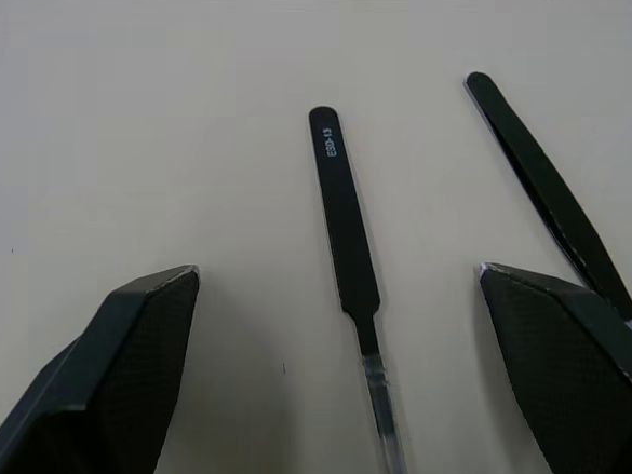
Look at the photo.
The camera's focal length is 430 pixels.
Q: Give me the depth of point (x=456, y=431). Answer in inches. A rough figure will do.
A: Around 3 inches.
Q: What's the depth of point (x=159, y=403) in this frame, in inches? A rough figure will do.
A: It's 3 inches away.
Q: Tell me the distance from the viewpoint to point (x=292, y=295). Answer in inches. A rough figure will do.
A: Around 4 inches.
Q: Tell me how far into the scene point (x=206, y=292) sits, measured from the camera. Answer in inches. A rough figure will do.
A: About 4 inches from the camera.
Q: Tell me the distance between the camera and point (x=277, y=280). Answer in inches. A rough figure will do.
A: Depth: 4 inches.
